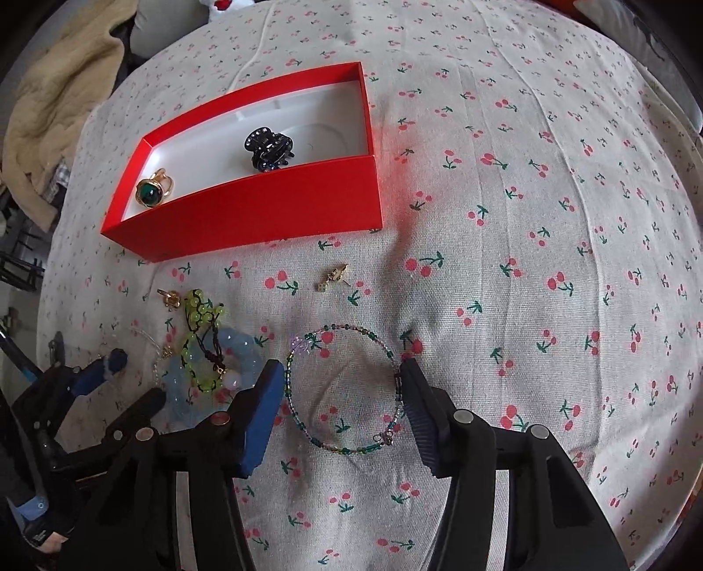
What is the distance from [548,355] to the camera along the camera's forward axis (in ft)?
0.351

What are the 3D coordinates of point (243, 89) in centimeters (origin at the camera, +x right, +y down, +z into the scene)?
(-6.6, -13.6, 13.0)

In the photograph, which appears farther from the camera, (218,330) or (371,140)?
(218,330)

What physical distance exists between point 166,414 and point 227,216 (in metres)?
0.133

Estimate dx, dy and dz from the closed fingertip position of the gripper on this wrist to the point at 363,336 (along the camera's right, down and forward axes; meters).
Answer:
(0.009, -0.017, 0.002)

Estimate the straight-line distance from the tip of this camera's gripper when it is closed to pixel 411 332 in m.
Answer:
0.037

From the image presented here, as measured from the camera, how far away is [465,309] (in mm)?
122

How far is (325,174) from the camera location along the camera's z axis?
0.336ft

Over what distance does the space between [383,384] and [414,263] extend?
61mm

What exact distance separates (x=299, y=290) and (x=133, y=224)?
111 millimetres

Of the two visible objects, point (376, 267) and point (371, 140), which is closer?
point (371, 140)

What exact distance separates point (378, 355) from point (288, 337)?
48 mm

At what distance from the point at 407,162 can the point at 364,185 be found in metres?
0.062

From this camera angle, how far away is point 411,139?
0.507 feet

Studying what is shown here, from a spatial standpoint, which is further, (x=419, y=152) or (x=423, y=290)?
(x=419, y=152)

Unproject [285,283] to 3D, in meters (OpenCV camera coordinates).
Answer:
(-0.032, -0.007, 0.147)

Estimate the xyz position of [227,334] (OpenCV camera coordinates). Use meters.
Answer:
(-0.068, 0.022, 0.146)

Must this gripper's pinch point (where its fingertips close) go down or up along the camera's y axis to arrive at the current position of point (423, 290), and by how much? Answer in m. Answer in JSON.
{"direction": "up", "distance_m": 0.040}

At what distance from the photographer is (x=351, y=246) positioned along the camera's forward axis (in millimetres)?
144

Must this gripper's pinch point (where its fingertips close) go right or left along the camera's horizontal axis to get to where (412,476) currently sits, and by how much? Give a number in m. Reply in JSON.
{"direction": "right", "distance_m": 0.030}

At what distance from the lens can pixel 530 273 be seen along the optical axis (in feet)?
0.383

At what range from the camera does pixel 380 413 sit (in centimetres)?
11.6

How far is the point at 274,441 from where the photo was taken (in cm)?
12.3

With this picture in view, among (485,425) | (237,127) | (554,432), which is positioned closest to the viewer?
(485,425)

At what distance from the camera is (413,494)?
9.6 centimetres

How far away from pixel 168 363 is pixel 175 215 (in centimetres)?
9.7

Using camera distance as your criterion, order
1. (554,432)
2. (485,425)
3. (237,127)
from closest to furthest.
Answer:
1. (485,425)
2. (554,432)
3. (237,127)
